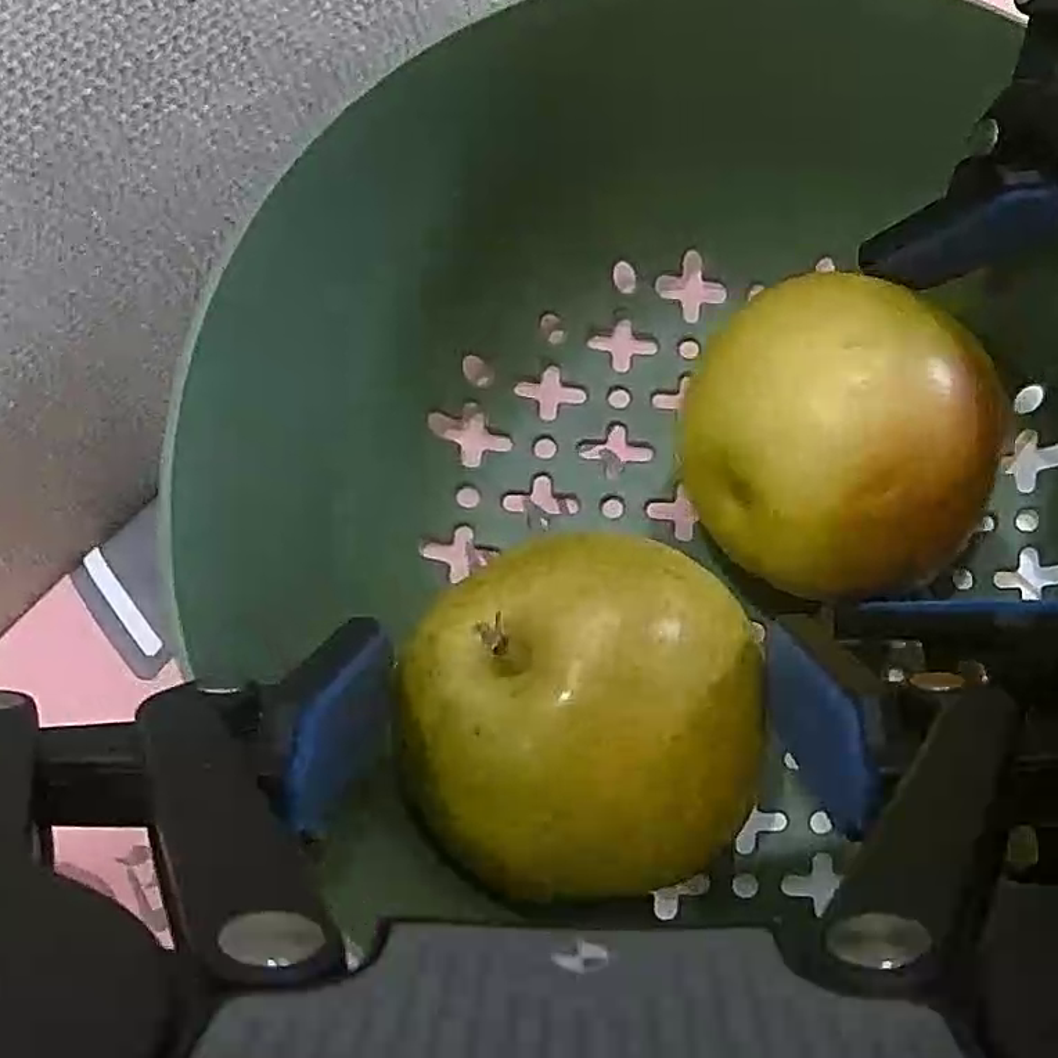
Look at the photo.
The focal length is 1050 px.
Seen from the camera, does reaching the yellow-green pear from its left put the hand between the green perforated plastic colander and the yellow-green pear?
Answer:
yes
To line the yellow-green pear up vertically with the green perforated plastic colander in the picture, must the yellow-green pear slide to the right?
Answer:
no
Should the photographer's focus distance for the yellow-green pear be set nearer or farther compared with that for the green perforated plastic colander?
Answer:
nearer
Of the yellow-green pear and the green perforated plastic colander, is the yellow-green pear the one that isn't nearer the camera?
Answer:
no
